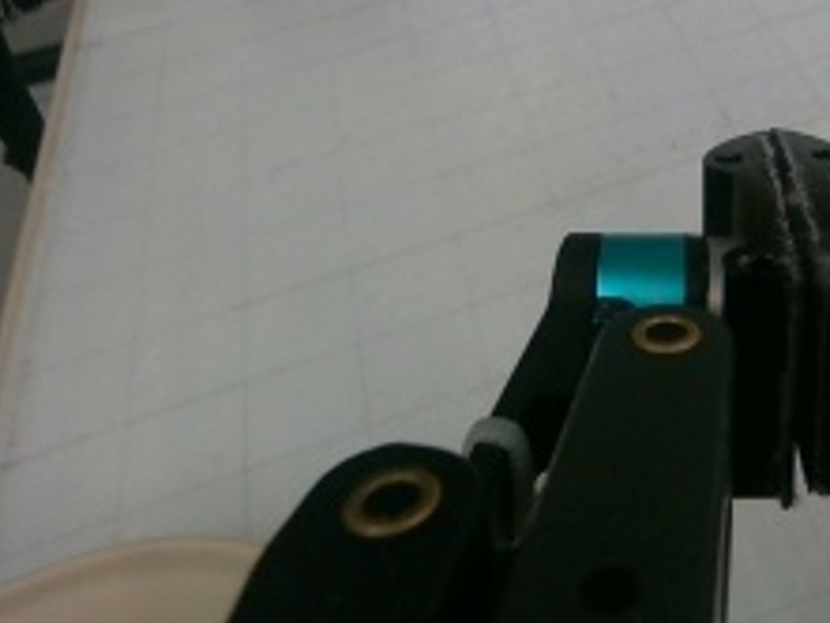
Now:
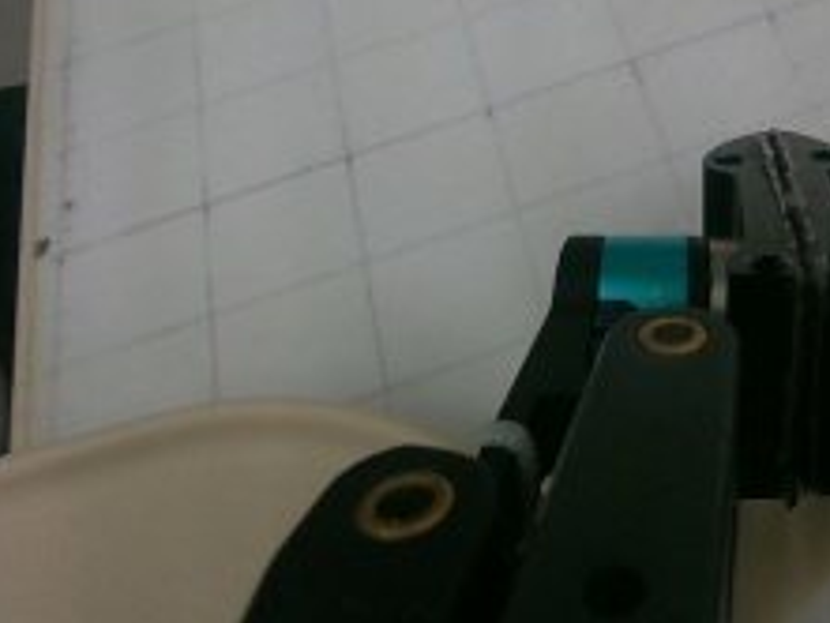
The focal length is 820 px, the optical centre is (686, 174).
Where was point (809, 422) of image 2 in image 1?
on the gripper
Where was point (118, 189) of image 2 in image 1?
out of view
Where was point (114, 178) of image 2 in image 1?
out of view
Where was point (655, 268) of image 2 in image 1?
on the gripper
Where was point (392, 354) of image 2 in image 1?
out of view
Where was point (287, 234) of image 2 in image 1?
out of view
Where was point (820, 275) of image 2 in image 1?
on the gripper
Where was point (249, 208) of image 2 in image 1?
out of view
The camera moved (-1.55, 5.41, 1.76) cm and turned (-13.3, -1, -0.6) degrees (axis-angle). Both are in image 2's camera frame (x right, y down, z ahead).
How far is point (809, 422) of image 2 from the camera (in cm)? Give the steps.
In image 1: it moves with the camera, so can't triangulate
Estimated depth ≈ 7.7 cm
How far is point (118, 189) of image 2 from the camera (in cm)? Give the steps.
In image 1: out of view, so can't triangulate
Estimated depth ≈ 13.3 cm
